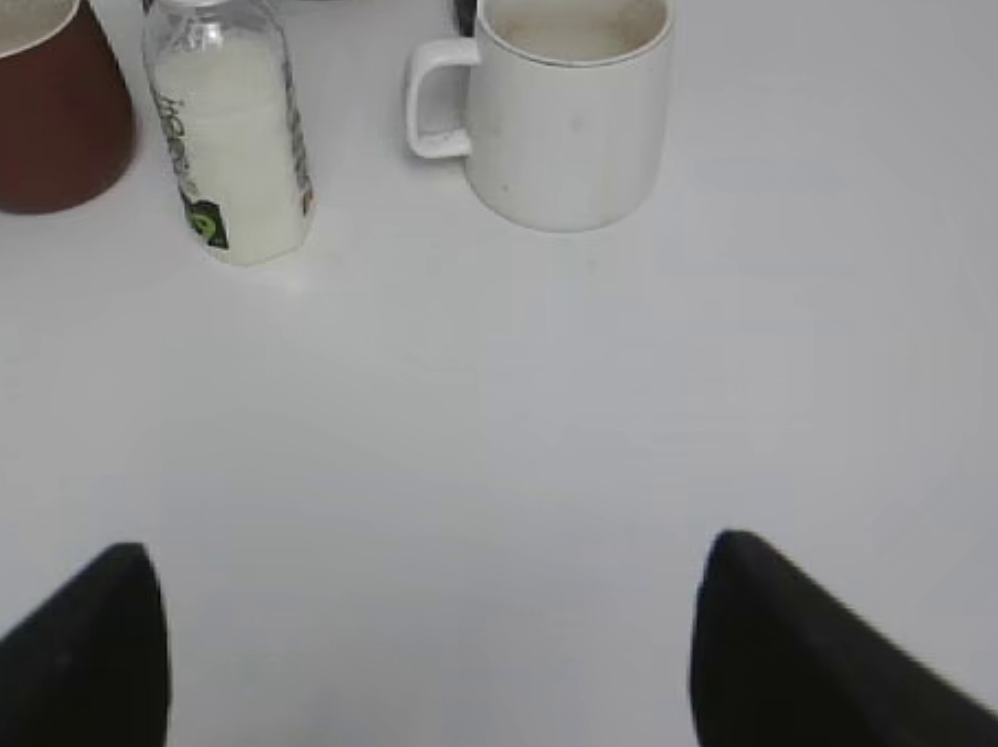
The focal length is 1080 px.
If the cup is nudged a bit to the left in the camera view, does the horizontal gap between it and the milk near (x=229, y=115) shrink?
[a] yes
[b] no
a
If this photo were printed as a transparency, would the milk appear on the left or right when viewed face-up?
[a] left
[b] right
a
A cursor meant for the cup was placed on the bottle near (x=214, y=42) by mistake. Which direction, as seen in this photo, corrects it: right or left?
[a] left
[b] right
b
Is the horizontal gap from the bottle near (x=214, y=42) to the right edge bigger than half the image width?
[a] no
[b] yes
b
